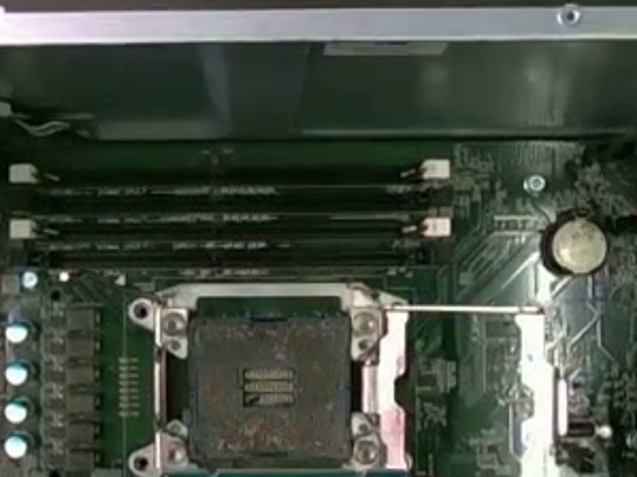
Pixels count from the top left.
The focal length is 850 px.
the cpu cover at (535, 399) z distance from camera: 0.32m
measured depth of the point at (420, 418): 0.31m
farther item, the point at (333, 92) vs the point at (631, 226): The point at (631, 226)
